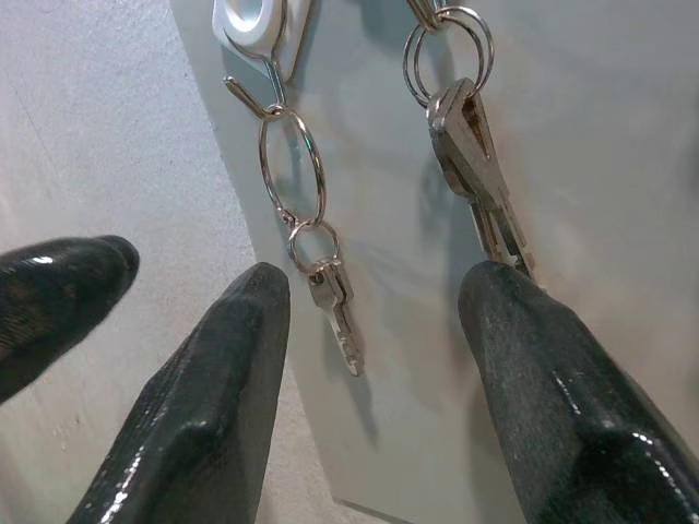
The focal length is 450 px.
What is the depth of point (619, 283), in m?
0.089
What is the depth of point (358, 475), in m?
0.171
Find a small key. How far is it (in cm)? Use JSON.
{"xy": [329, 283], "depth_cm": 14.0}
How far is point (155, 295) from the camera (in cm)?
25.0
